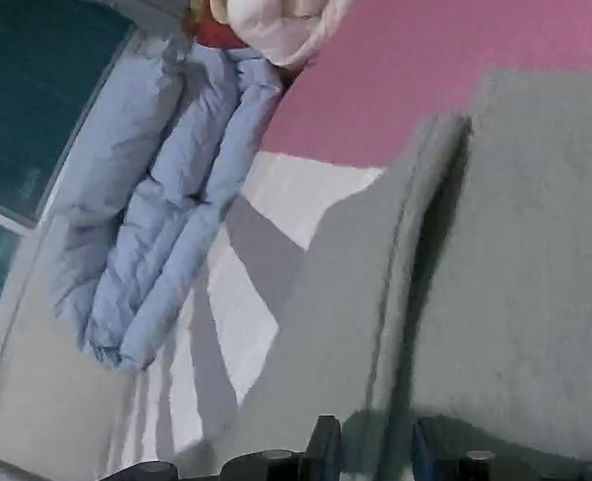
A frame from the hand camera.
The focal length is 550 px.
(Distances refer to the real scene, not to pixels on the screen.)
point (555,51)–point (112,386) distance - 177.7 cm
z offset point (68,56) from point (555,51) - 143.3 cm
point (250,365)–point (133,246) distance - 50.6 cm
point (112,386)-point (133,246) closer to camera - point (133,246)
distance to point (156,259) minus distance to point (250,365) - 44.9 cm
camera-to-point (59,455) distance - 171.1 cm
